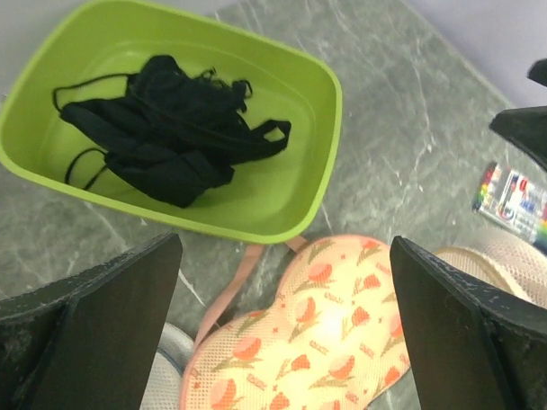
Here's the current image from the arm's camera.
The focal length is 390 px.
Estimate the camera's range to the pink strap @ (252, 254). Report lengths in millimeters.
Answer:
474 mm
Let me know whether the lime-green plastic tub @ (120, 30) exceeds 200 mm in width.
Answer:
yep
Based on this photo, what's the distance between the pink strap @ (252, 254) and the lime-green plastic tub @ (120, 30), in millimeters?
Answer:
351 mm
